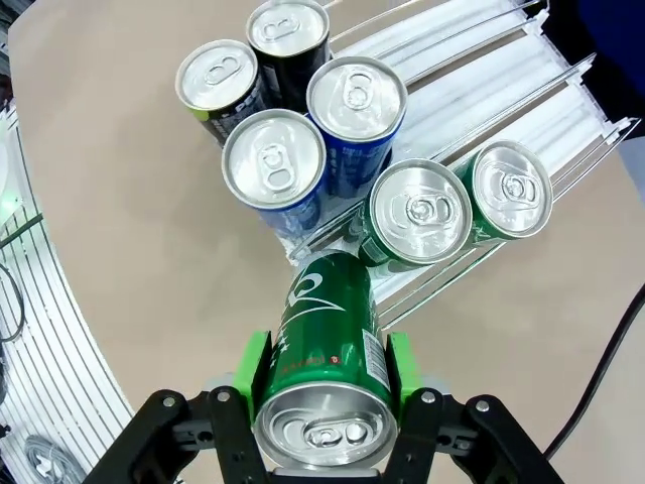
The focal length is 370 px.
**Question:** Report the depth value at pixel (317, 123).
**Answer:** 17.3 centimeters.

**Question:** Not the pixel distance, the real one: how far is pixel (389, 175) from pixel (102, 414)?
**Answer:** 53.9 centimeters.

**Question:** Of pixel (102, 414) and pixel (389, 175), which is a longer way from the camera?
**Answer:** Pixel (102, 414).

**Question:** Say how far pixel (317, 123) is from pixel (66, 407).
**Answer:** 58.9 centimeters.

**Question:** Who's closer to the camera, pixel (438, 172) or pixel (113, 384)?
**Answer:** Pixel (438, 172).

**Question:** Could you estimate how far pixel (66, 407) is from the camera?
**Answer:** 44.8 centimeters.

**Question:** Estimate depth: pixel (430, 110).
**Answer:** 31.0 centimeters.

